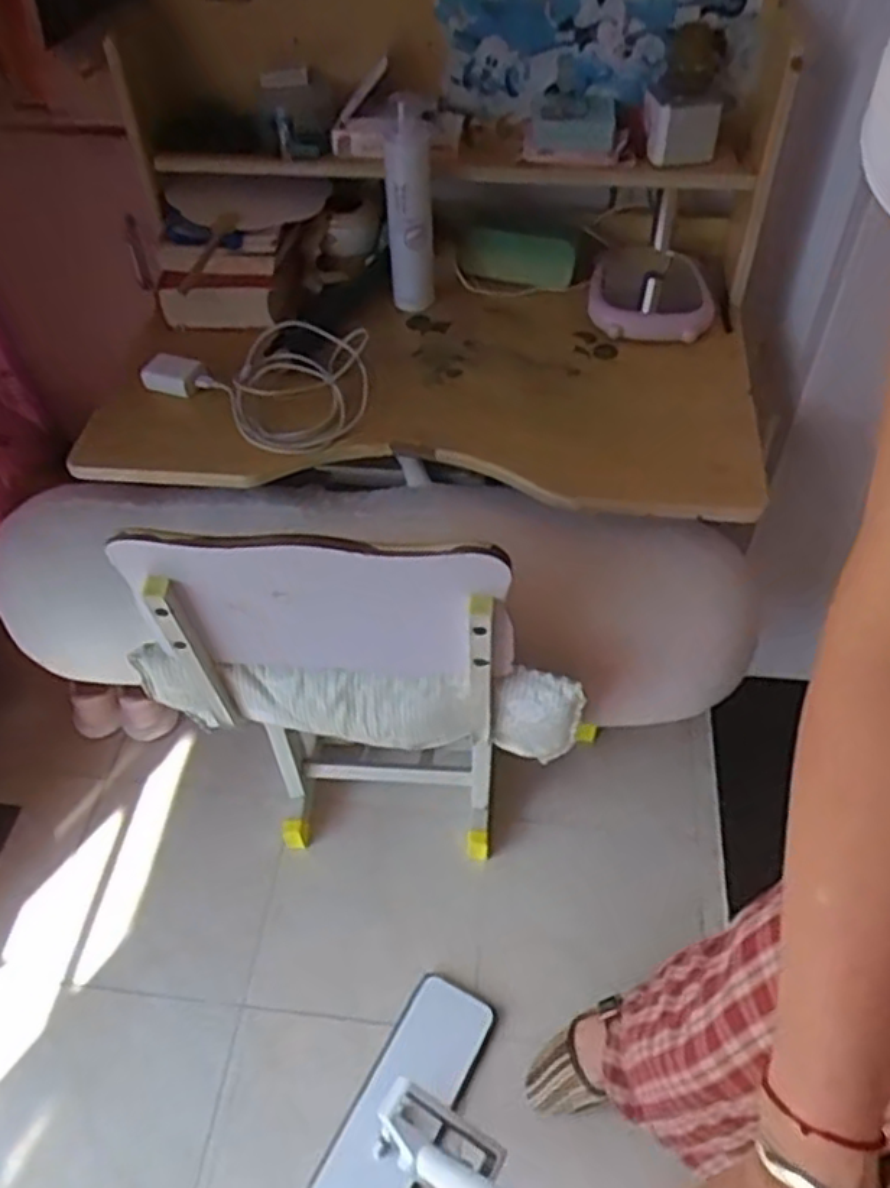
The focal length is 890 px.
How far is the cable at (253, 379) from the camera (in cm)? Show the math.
Endpoints: (139, 379), (369, 379)
Physical span ≈ 26.3 cm
Span in pixels = 369 - 139 = 230 px
Distance from the camera = focal length × physical span / span in pixels = 890 × 26.3 / 230 = 101.8 cm
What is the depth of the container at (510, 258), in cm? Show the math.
Endpoints: (459, 250), (574, 266)
Physical span ≈ 14.8 cm
Span in pixels = √((574 - 459)² + (266 - 250)²) = 116 px
Distance from the camera = focal length × physical span / span in pixels = 890 × 14.8 / 116 = 113.6 cm
